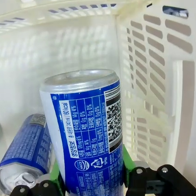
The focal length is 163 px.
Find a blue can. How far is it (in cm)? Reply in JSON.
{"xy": [87, 141], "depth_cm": 9.0}
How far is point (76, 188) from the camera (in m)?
0.103
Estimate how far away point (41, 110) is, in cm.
24.3
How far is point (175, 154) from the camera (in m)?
0.126
